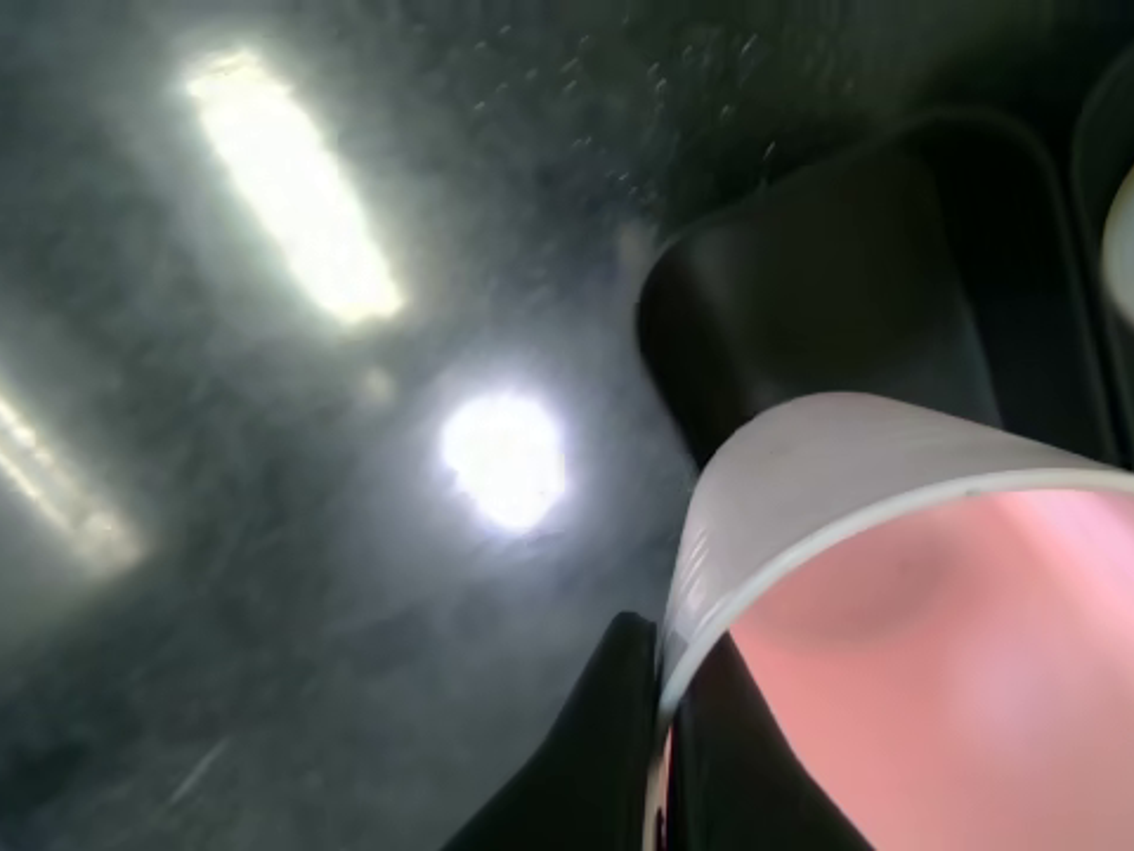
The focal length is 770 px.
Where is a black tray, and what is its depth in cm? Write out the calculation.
Location: (884, 282)
Edge pixels: (650, 367), (1077, 276)
Size in pixels = sqrt((1077 - 650)**2 + (367 - 276)**2) = 437 px
Real size ~ 11.0 cm
Depth = focal length * real size / size in pixels = 770 * 11.0 / 437 = 19.4 cm
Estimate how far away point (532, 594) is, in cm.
23.1
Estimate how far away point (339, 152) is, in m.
0.181
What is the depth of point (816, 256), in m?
0.195
